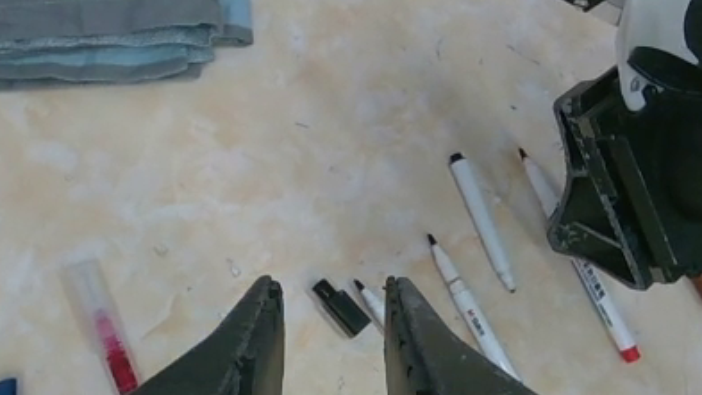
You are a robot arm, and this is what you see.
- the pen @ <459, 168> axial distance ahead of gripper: 19.3cm.
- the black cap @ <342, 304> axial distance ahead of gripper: 11.1cm.
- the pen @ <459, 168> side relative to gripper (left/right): Right.
